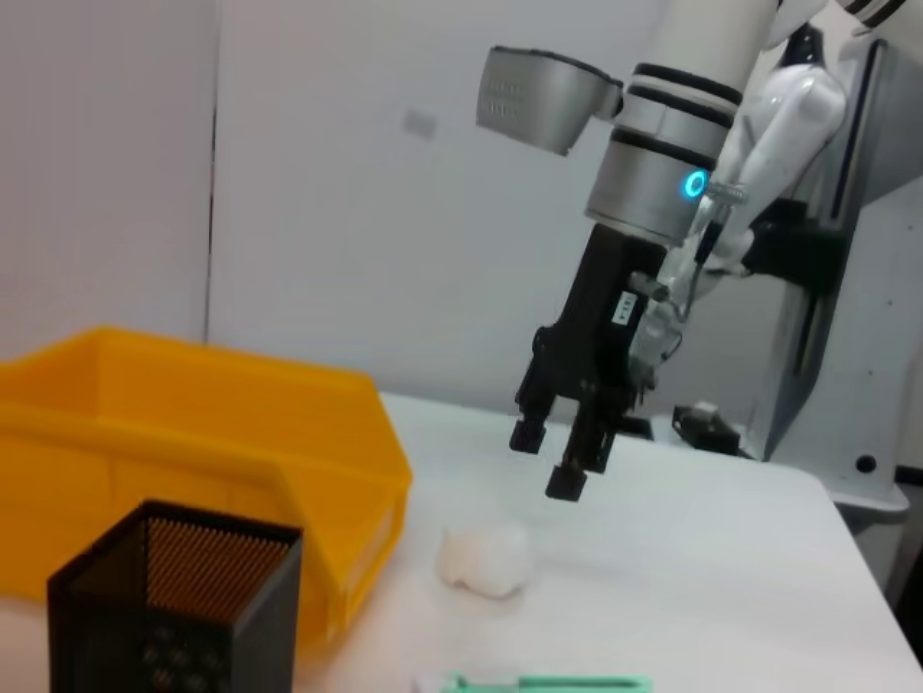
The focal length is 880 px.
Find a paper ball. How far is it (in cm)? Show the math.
Pixel: (486, 559)
Edges: (437, 564), (533, 559)
Apparent size = √((533 - 437)² + (564 - 559)²) = 96 px
True size ≈ 6.0 cm
Distance = focal length · true size / apparent size = 880 · 6.0 / 96 = 55.0 cm
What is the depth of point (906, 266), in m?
1.876
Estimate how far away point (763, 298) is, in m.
2.381
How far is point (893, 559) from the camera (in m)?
1.987
